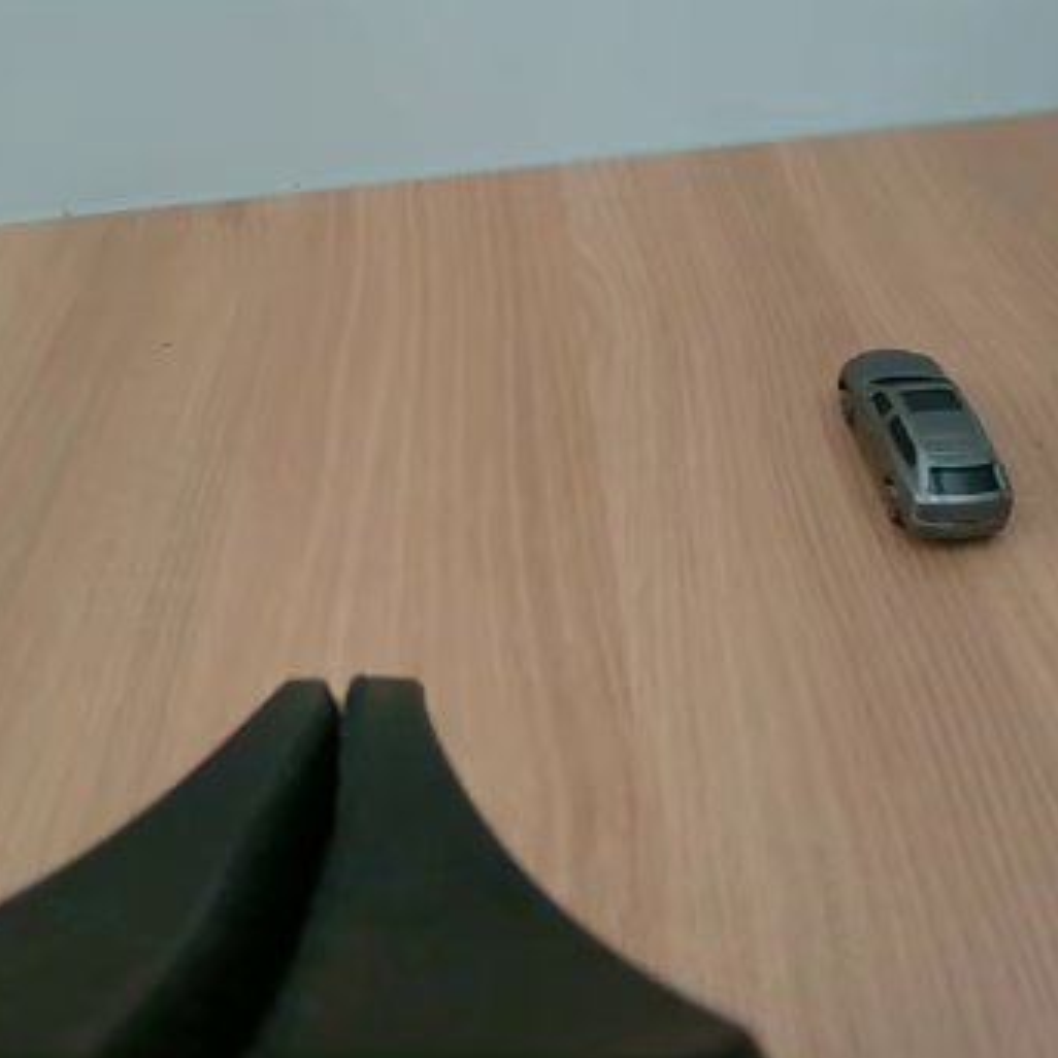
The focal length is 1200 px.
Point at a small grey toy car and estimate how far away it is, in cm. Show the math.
Pixel: (945, 484)
Endpoints: (874, 468), (975, 421)
Size in pixels = √((975 − 874)² + (468 − 421)²) = 111 px
True size ≈ 2.6 cm
Depth = focal length × true size ÷ size in pixels = 1200 × 2.6 ÷ 111 = 28.1 cm
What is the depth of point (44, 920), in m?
0.07
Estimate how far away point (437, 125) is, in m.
0.47
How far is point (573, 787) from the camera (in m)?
0.25
